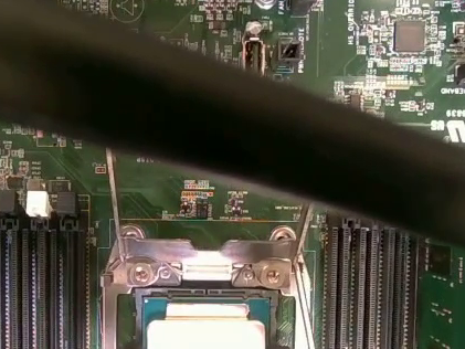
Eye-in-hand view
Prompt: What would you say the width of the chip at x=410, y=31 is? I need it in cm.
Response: ~1.1 centimeters

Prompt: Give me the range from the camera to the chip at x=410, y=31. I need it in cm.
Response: ~15.5 centimeters

